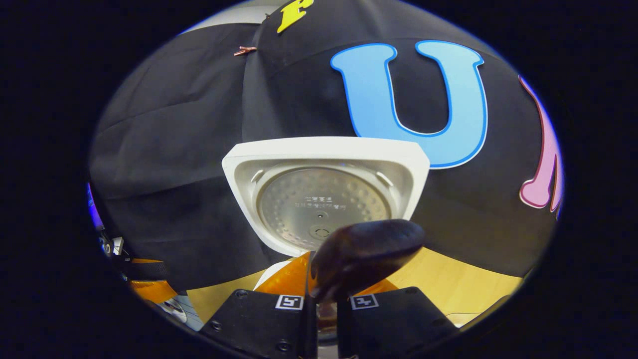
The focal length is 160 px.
I need to know which of the lid at pixel x=324, y=192 and the wooden spoon at pixel x=367, y=252 is farther from the camera. Use a full sentence.
Between the wooden spoon at pixel x=367, y=252 and the lid at pixel x=324, y=192, the one that lies farther from the camera is the lid.
I need to know which of pixel x=309, y=215 and pixel x=254, y=164 is farther from the camera. Use a full sentence.
Between pixel x=254, y=164 and pixel x=309, y=215, the one that lies farther from the camera is pixel x=309, y=215.
I need to know which of pixel x=314, y=190 and pixel x=337, y=130 is farther from the camera. Use a full sentence.
Between pixel x=337, y=130 and pixel x=314, y=190, the one that lies farther from the camera is pixel x=337, y=130.
I need to know which of pixel x=187, y=159 and pixel x=337, y=290 is farther from the camera. Use a full sentence.
Between pixel x=337, y=290 and pixel x=187, y=159, the one that lies farther from the camera is pixel x=187, y=159.
depth of pixel x=394, y=203
(Unit: millimeters) Use a full sentence.
Along the camera's viewing axis, pixel x=394, y=203 is 169 millimeters out.
